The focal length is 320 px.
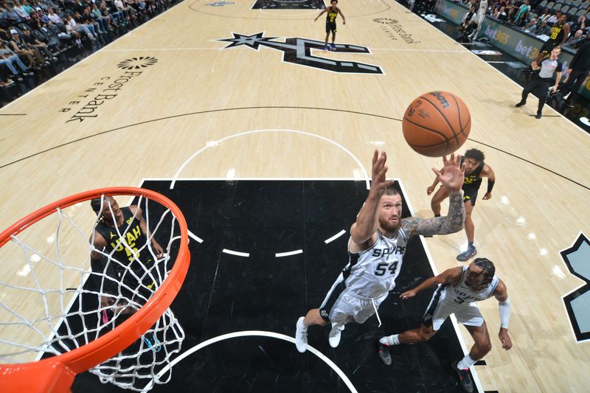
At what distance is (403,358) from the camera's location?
3172 mm

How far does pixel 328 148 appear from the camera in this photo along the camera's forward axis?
6188 millimetres

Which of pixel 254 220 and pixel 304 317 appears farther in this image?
pixel 254 220

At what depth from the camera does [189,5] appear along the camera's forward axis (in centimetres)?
1744

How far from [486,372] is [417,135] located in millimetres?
2387

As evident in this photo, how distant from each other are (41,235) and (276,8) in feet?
51.9

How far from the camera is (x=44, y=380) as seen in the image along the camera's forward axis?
146 centimetres

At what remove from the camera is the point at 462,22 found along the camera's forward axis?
14211mm

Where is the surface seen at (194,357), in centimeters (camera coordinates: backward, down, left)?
(-313, 157, 98)

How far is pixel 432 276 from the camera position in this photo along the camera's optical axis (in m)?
3.90

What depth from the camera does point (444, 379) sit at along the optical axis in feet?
9.95

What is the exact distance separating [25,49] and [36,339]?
9998 mm

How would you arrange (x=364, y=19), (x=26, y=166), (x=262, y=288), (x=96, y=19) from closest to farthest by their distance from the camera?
(x=262, y=288)
(x=26, y=166)
(x=96, y=19)
(x=364, y=19)

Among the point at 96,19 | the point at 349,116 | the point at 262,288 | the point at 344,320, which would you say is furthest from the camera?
the point at 96,19

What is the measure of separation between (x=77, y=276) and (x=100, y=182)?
1965mm

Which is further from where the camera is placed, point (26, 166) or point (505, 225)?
point (26, 166)

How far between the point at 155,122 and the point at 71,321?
4686 mm

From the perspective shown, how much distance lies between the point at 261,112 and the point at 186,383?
5.72 meters

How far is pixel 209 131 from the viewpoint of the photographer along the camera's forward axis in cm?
671

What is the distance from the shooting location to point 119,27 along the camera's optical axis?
13.6 metres

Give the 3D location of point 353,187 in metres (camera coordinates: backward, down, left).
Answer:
(-5.20, -0.14, -0.95)

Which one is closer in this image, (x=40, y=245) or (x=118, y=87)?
(x=40, y=245)

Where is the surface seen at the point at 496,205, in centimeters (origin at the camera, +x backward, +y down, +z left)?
(-505, 14, -317)
